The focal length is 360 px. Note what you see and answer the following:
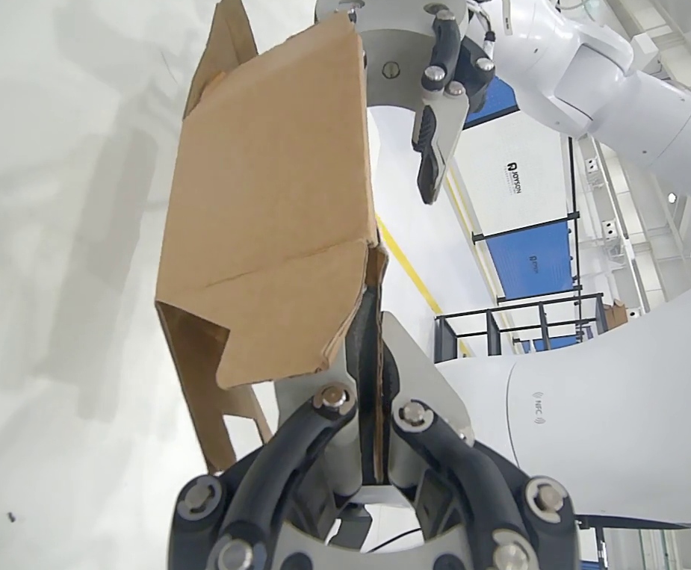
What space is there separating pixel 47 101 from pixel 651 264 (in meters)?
5.888

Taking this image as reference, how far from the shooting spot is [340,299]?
3.55 inches

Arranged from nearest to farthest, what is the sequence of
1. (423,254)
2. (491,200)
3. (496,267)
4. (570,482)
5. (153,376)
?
(153,376) < (570,482) < (423,254) < (491,200) < (496,267)

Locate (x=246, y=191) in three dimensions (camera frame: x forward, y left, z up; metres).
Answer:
(0.124, 0.032, 0.031)

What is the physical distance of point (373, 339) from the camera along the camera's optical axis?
115 mm

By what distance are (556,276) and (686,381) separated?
4.039 metres

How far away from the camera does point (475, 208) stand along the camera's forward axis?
371.1cm

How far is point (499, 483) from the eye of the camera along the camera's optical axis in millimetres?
67

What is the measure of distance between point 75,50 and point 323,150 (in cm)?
20.5

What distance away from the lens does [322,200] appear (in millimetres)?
108

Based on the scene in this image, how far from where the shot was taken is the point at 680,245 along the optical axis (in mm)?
4162

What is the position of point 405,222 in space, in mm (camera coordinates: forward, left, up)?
(2417, -400, 418)

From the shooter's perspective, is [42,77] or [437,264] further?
[437,264]

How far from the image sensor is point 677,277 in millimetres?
4088

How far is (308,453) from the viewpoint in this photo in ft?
0.251

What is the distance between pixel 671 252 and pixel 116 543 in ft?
19.609

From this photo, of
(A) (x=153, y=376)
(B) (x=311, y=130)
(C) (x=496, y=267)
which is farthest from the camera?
(C) (x=496, y=267)

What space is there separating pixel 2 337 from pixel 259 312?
14.8cm

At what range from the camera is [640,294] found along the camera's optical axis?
4.178m

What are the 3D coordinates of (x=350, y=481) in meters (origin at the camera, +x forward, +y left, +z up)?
(0.090, -0.001, -0.052)

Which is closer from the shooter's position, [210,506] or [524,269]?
[210,506]

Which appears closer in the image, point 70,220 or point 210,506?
point 210,506

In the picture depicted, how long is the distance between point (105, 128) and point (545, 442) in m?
0.491
